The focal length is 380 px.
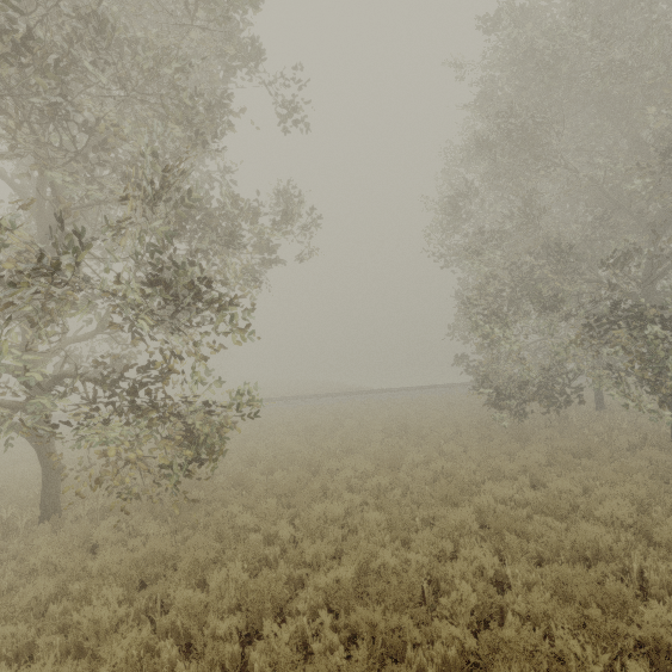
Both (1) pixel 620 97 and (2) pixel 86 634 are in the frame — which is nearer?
(2) pixel 86 634

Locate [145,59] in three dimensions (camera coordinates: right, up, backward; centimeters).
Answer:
(-322, 467, -627)

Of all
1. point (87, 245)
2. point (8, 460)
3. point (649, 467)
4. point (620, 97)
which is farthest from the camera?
point (8, 460)

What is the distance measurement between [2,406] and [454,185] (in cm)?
2057

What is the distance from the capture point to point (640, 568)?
6214mm

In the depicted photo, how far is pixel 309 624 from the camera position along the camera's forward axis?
5690 millimetres

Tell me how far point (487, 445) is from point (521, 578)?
7859 mm

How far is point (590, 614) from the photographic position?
15.2 feet

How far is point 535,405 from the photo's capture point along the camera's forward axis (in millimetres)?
21988

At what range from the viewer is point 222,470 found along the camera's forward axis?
1282 cm

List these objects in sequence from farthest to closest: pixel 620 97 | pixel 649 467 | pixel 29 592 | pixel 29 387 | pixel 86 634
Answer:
1. pixel 620 97
2. pixel 649 467
3. pixel 29 387
4. pixel 29 592
5. pixel 86 634

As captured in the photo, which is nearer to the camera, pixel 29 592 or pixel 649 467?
pixel 29 592

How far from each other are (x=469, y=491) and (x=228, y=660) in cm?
674

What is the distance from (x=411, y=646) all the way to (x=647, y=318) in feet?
31.1

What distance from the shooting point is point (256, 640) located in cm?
503

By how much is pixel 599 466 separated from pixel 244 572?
10.2 metres

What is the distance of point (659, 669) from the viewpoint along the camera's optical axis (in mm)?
4565

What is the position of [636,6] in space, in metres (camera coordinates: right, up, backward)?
(8.47, 9.29, -10.66)

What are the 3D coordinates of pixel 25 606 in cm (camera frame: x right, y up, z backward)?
(-468, -408, -579)

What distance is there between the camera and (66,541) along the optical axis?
24.3ft

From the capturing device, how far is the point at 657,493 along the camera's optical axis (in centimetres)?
875

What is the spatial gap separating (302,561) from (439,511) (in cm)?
327
